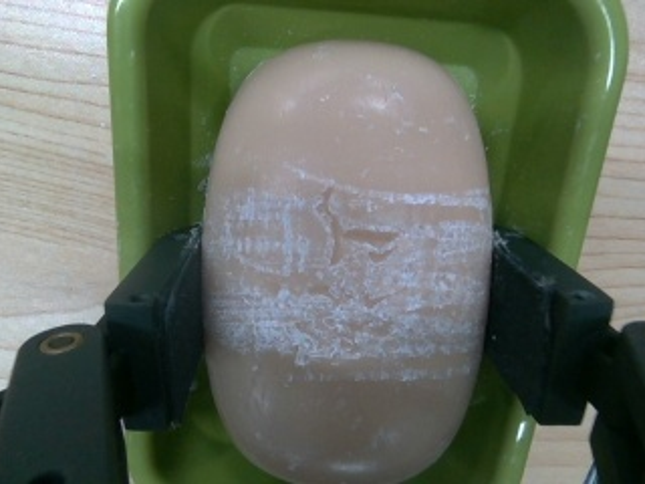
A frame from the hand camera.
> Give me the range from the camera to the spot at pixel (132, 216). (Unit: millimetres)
The distance between the lens and the spot at pixel (132, 216) is 80 millimetres.
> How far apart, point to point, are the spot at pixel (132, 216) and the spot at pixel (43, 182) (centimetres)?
From the spot at pixel (132, 216) to the spot at pixel (43, 182) it is 5.6 centimetres.
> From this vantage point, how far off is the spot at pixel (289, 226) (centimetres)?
The camera sees the spot at pixel (289, 226) at a depth of 7.3 centimetres.
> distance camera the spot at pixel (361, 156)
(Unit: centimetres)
The distance from the camera to the spot at pixel (361, 156) is 7.0 centimetres.
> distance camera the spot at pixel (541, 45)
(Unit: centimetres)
In this image, the depth of the spot at pixel (541, 45) is roughly 9.2 centimetres.
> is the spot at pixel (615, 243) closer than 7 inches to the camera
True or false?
true
